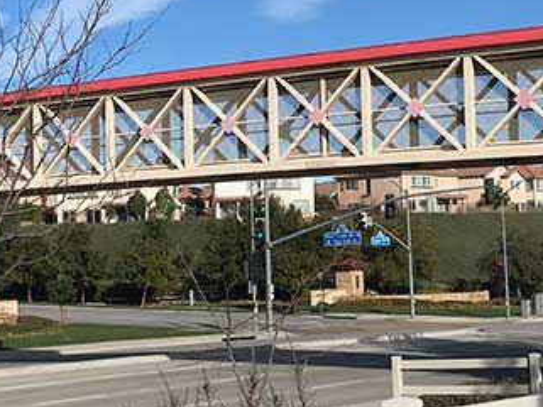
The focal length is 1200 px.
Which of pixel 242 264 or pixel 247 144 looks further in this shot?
pixel 242 264

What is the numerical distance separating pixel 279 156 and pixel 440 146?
3653 millimetres

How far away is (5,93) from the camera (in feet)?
29.0

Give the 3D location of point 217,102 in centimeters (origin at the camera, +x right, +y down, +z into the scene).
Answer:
(-119, -224, 2628)

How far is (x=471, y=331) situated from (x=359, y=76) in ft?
90.5

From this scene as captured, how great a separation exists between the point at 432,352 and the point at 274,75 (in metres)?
13.8

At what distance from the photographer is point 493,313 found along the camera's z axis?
69206 millimetres

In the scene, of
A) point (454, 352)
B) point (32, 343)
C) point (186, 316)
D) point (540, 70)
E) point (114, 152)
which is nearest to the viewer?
point (540, 70)

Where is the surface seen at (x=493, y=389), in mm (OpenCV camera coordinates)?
(2326, 1949, 12759)

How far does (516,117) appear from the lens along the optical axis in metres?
23.0

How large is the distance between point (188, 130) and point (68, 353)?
49.8 feet

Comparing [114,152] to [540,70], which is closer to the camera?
[540,70]

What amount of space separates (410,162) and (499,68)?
2.58 m

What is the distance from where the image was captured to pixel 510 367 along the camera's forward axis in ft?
42.8

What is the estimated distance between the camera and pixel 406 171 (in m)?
25.5

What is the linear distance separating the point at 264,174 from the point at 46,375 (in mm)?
7892

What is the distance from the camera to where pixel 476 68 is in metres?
23.2

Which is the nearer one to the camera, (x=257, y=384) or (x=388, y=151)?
(x=257, y=384)

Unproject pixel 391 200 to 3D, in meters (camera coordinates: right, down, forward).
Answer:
(4.09, -0.13, 41.07)

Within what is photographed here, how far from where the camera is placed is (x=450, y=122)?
78.3 feet

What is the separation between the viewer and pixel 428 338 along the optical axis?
4498 cm

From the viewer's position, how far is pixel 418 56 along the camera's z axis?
23384 mm

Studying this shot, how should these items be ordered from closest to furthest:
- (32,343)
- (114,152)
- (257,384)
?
(257,384)
(114,152)
(32,343)
